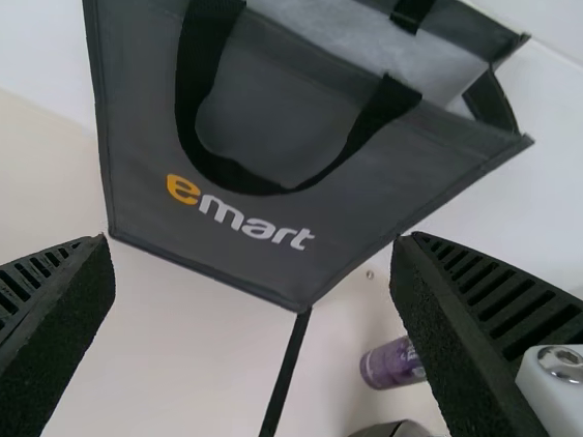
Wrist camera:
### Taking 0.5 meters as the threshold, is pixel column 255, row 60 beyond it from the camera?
No

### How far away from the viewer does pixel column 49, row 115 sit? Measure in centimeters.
It's roughly 59.5 centimeters from the lens.

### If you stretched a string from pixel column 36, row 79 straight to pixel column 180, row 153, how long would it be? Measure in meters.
About 0.368 meters.

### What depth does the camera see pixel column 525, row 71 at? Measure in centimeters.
Maybe 36.4 centimeters.

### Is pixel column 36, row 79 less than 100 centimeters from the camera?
Yes

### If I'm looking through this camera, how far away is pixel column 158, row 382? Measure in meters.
It's about 0.478 meters away.

